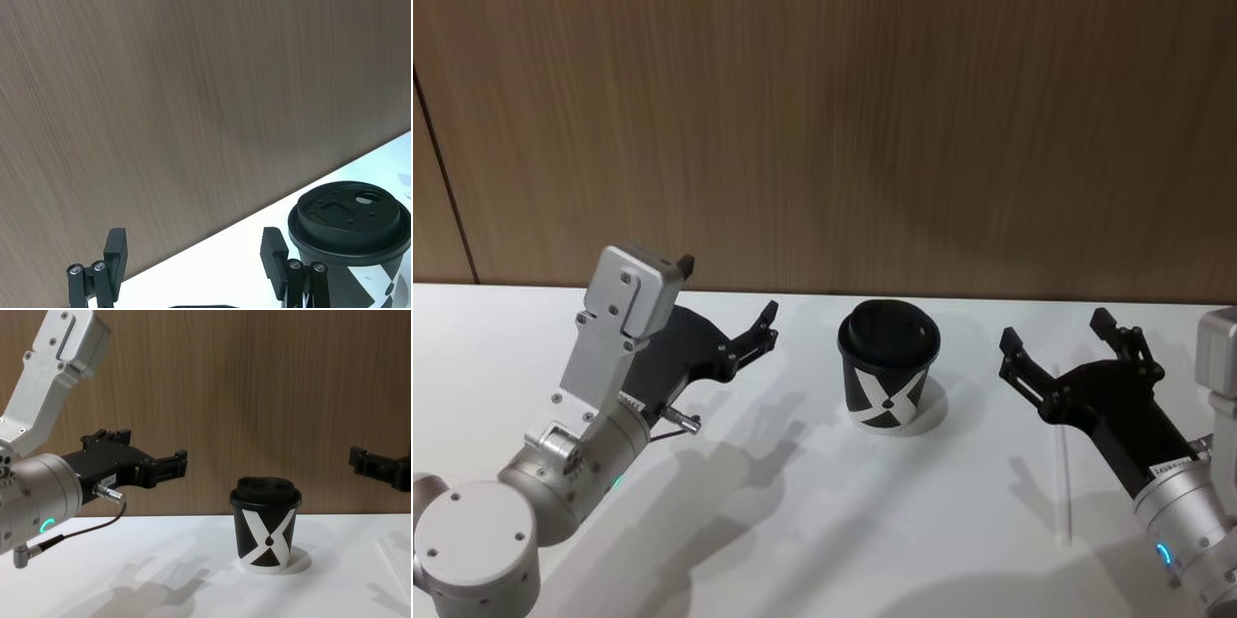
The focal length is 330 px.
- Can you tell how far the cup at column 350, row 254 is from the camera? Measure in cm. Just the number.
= 22.9
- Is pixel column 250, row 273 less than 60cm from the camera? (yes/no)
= yes
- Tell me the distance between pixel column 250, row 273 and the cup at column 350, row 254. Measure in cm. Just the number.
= 16.1
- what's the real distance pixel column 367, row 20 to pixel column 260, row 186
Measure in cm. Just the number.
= 27.3
